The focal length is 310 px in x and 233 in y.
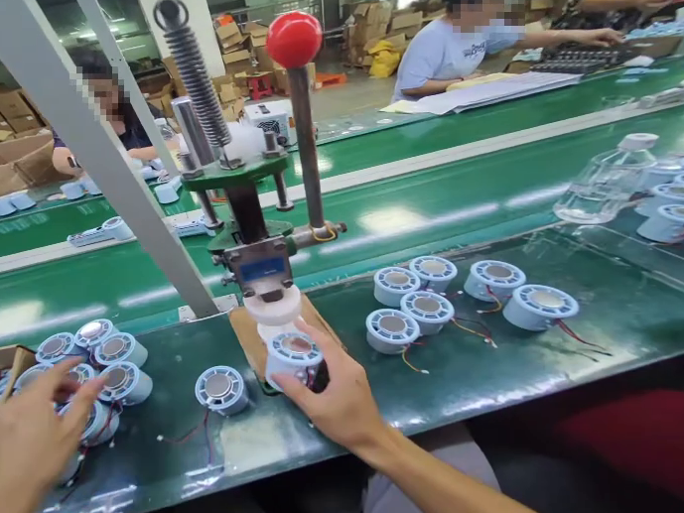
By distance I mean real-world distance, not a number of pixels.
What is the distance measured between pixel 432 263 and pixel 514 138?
693mm

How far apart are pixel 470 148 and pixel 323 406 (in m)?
0.916

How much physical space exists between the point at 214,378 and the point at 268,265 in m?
0.218

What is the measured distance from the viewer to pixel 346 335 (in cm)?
47.8

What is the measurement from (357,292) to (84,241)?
65.2 centimetres

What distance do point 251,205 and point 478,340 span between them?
410 millimetres

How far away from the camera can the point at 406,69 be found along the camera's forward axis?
136.7 centimetres

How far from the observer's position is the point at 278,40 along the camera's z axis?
0.571 feet

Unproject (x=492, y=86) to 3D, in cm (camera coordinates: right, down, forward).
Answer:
(53.1, -82.9, 130.9)

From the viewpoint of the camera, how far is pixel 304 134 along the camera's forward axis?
227mm

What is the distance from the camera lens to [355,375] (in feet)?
1.099

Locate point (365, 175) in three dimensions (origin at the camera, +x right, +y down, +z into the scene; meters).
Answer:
(0.057, -0.269, 0.827)

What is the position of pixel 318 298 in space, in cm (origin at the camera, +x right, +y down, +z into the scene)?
(-4.0, 8.9, 53.0)

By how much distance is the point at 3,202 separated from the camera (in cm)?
73.6

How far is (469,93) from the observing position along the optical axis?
1256 mm

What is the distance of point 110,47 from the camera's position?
1.815ft

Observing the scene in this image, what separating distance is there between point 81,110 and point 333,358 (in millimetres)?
364

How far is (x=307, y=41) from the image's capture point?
179mm
